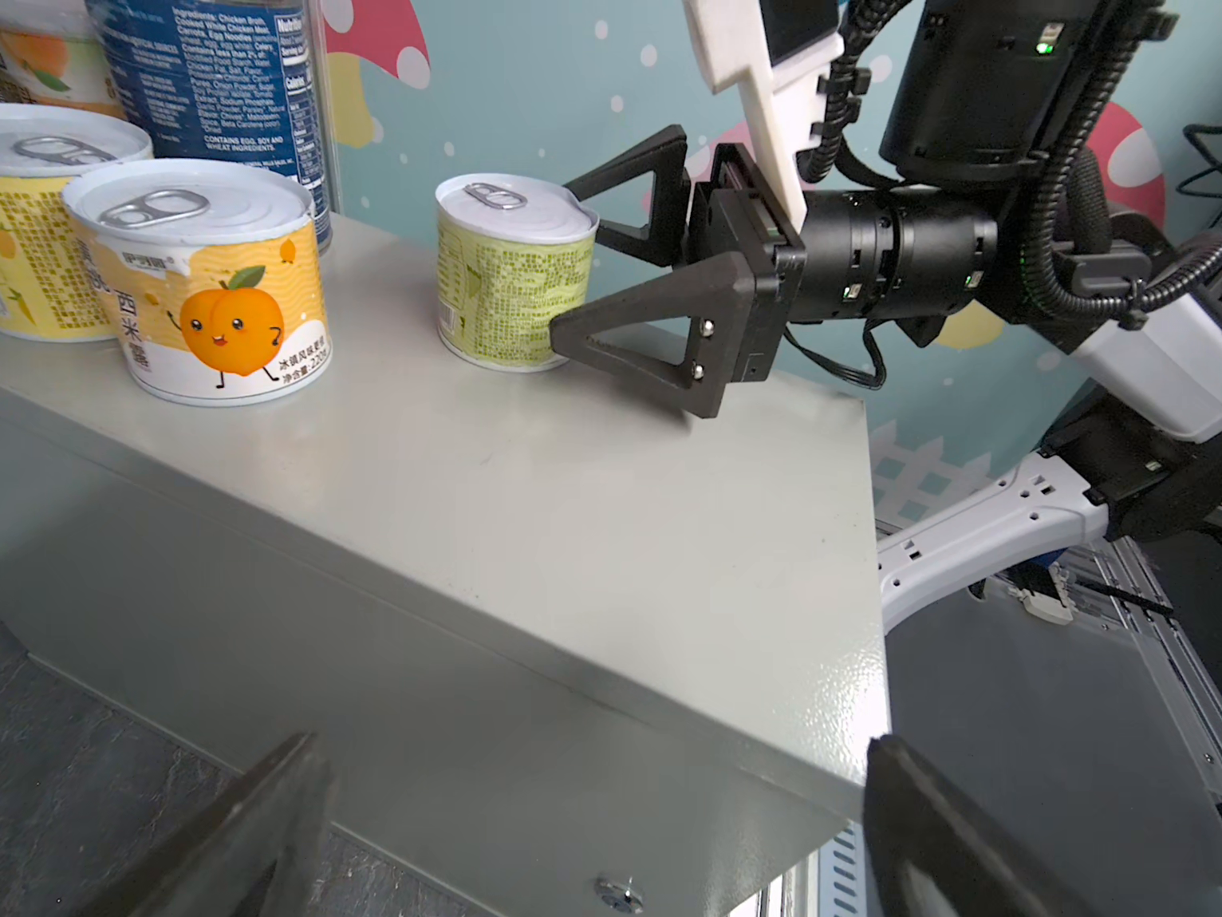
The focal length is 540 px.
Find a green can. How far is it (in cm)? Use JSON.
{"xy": [515, 227], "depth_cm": 22.4}
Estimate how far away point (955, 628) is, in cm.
66.5
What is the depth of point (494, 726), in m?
0.21
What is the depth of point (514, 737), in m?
0.21
